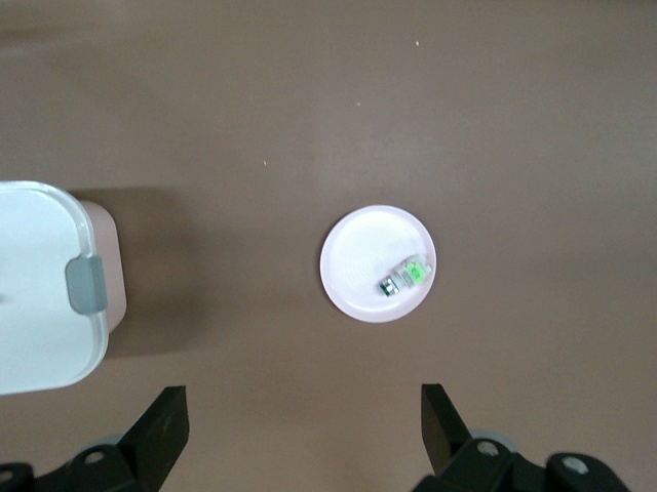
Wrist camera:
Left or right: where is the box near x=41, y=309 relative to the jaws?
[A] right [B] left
B

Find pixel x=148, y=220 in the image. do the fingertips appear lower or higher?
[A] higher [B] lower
B

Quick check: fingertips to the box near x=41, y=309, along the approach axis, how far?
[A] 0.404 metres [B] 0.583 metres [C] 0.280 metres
C

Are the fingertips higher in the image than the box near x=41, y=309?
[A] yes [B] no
B

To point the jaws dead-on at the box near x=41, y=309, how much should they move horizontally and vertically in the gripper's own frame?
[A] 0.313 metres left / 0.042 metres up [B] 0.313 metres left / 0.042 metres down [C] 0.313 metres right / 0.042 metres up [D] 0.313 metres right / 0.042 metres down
B

